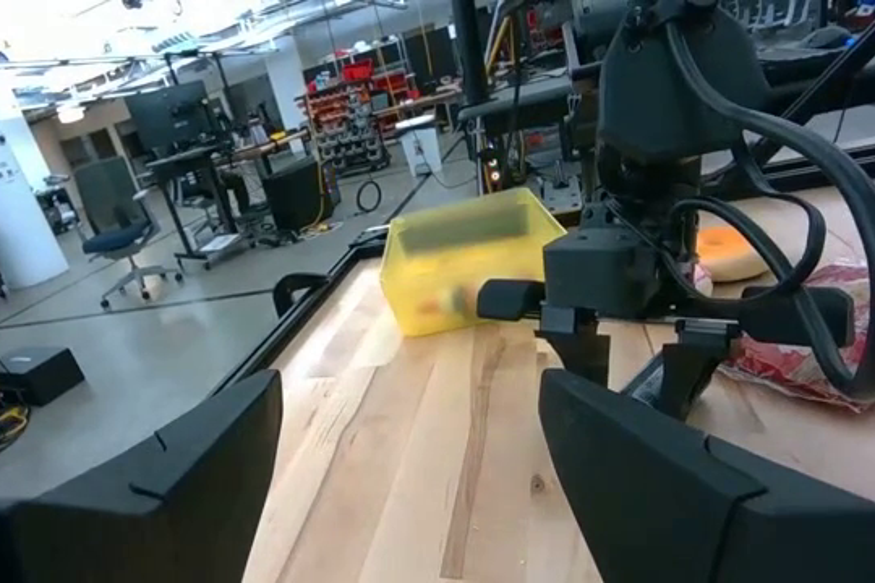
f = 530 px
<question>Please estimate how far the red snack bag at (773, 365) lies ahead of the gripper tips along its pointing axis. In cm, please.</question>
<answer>19.9 cm.</answer>
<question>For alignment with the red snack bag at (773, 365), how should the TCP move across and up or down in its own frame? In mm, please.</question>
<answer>248 mm right; 98 mm down.</answer>
